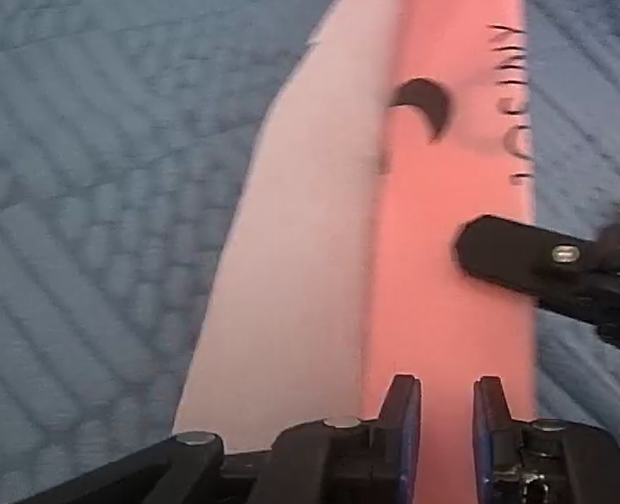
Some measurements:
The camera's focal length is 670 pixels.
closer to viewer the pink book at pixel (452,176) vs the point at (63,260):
the point at (63,260)
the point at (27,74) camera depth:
0.21 m
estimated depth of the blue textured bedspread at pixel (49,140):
0.21 m
